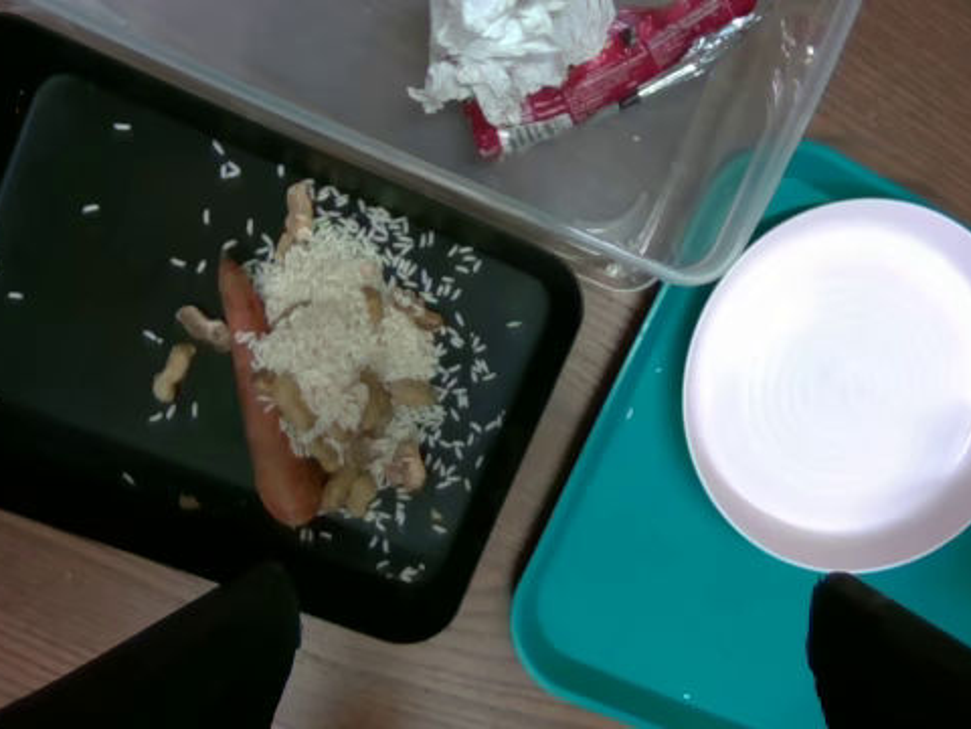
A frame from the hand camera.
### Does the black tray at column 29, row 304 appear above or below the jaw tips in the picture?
above

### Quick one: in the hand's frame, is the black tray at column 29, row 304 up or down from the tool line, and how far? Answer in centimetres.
down by 3.2 cm

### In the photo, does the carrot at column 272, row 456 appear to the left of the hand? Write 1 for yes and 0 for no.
1

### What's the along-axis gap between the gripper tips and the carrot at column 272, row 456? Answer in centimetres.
17.2 cm

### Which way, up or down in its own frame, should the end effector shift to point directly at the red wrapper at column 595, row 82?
up

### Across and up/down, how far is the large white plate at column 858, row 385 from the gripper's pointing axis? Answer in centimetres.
right by 15.8 cm and down by 8.7 cm

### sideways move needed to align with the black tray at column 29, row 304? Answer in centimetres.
left by 23.9 cm

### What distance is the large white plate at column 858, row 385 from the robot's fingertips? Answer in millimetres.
294 mm

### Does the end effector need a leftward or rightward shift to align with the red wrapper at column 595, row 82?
right

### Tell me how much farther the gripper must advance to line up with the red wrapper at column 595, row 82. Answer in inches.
9.6 in

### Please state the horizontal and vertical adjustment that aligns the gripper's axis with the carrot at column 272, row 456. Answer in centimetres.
left by 12.5 cm and down by 9.1 cm

